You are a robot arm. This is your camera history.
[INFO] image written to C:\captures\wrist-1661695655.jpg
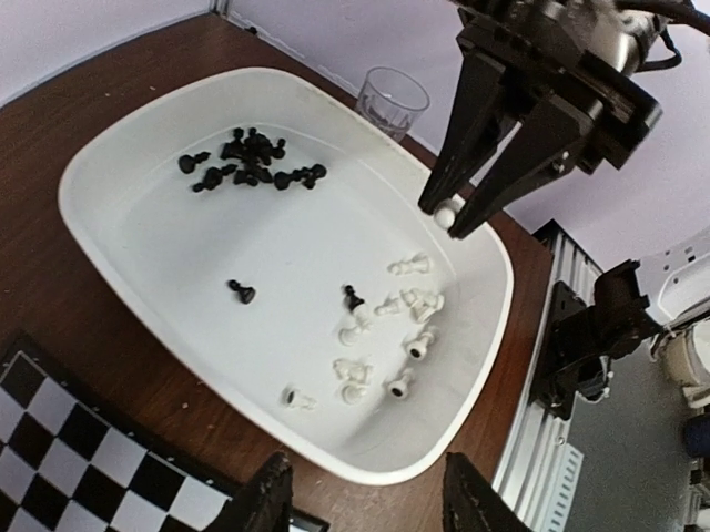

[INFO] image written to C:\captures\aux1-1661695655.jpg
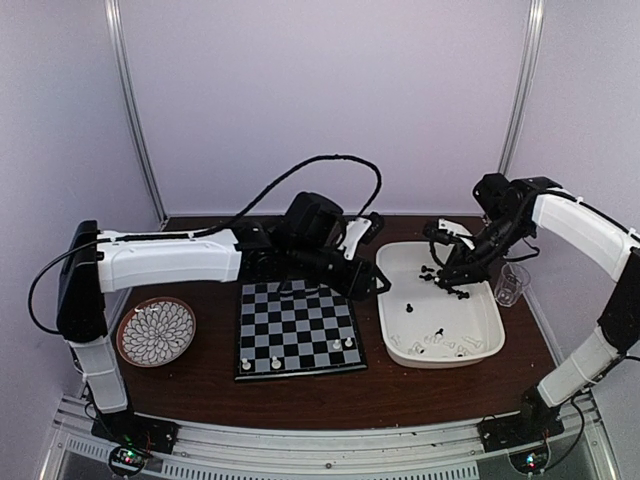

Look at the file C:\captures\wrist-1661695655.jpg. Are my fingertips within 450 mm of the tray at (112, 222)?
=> yes
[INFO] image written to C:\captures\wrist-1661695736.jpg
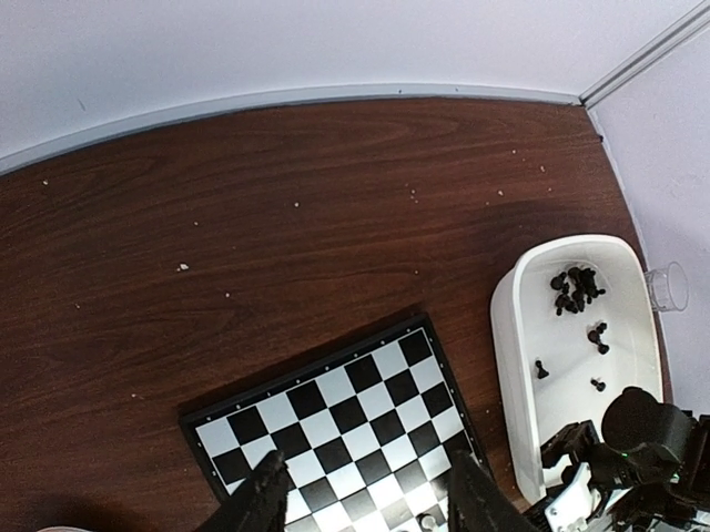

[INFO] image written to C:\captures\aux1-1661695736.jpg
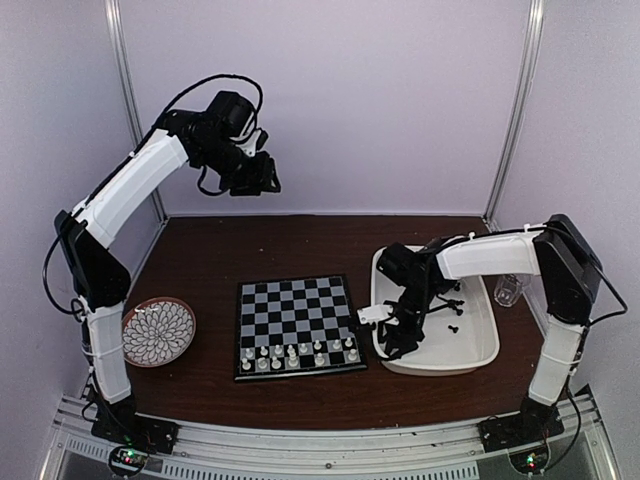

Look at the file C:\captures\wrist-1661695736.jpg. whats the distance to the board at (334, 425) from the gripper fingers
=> Around 274 mm, I'd say.
